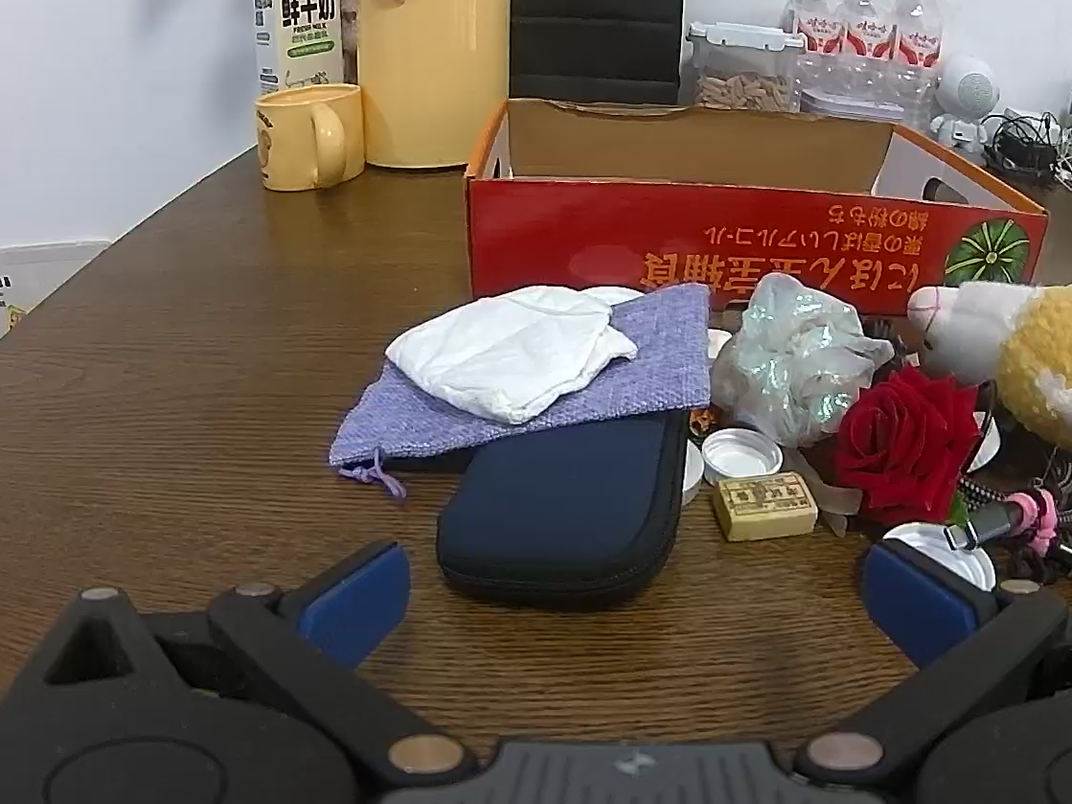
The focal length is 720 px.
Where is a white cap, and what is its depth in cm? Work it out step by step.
Location: (741, 451)
Edges: (705, 457), (780, 448)
Span in pixels = √((780 - 705)² + (457 - 448)²) = 76 px
Real span ≈ 2.8 cm
Depth = focal length · real span / span in pixels = 720 · 2.8 / 76 = 26.5 cm
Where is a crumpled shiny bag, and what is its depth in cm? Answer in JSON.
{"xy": [795, 353], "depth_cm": 25.3}
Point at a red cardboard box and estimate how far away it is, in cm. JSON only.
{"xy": [739, 228], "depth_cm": 34.8}
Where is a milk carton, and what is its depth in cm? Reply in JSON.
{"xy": [297, 8], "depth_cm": 56.6}
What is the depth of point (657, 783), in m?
0.055
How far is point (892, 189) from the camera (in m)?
0.547
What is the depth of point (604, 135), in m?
0.536
